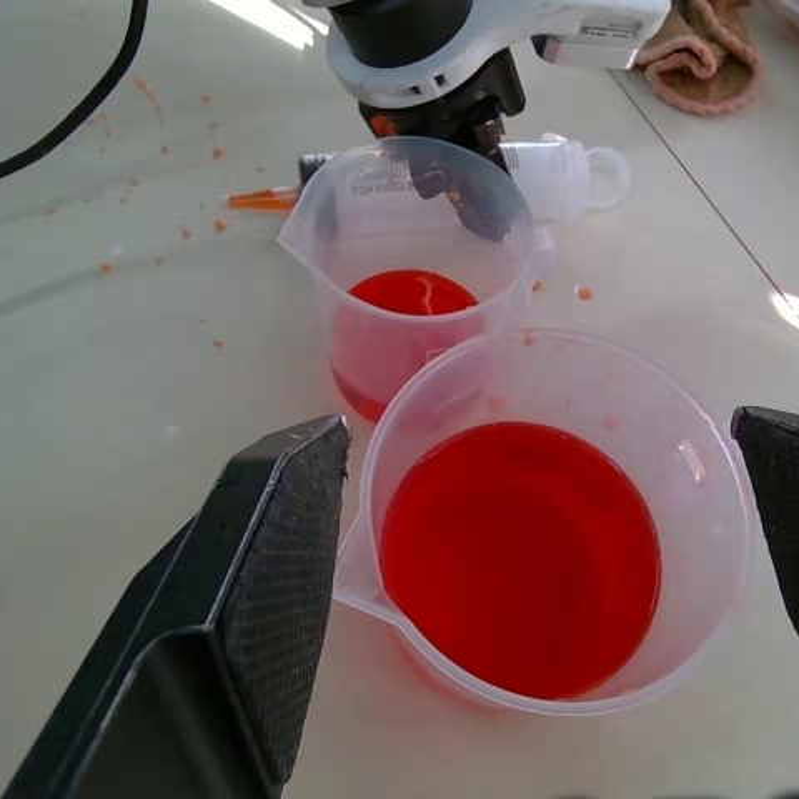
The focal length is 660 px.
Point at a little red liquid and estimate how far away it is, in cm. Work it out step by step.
Position in the image: (568, 525)
Opposite edges: (425, 454), (628, 657)
Apparent size = √((628 - 425)² + (657 - 454)²) = 287 px
Real size ≈ 8.5 cm
Distance = focal length × real size / apparent size = 660 × 8.5 / 287 = 19.5 cm
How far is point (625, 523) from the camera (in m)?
0.211
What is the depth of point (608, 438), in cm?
20.8
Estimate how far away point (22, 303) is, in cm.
26.7
